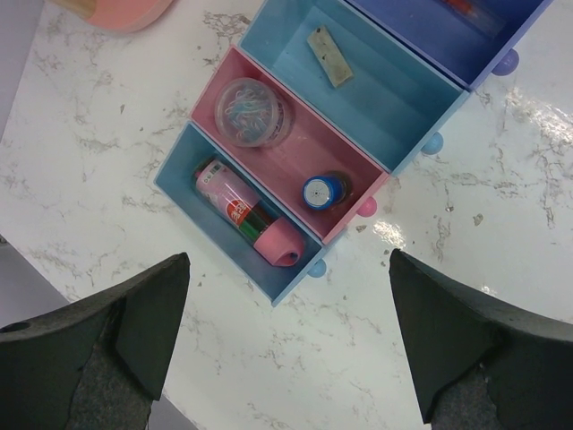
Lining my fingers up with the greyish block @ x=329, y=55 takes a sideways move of four centimetres to the right.
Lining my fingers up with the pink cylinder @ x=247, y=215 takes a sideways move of four centimetres to the left.
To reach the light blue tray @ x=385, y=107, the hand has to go right.
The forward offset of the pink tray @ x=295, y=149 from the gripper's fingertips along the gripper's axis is twenty centimetres.
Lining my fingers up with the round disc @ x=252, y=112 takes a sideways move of three centimetres to the left.
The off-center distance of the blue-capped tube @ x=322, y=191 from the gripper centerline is three centimetres to the right.
